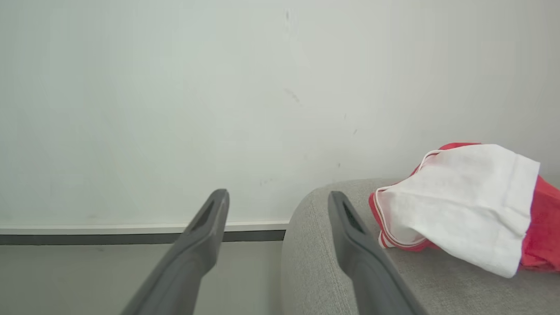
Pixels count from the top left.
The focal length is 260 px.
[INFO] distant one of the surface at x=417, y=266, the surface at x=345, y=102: surface at x=345, y=102
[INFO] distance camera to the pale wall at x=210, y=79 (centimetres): 56.8
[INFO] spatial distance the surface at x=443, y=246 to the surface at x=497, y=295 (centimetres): 8.1
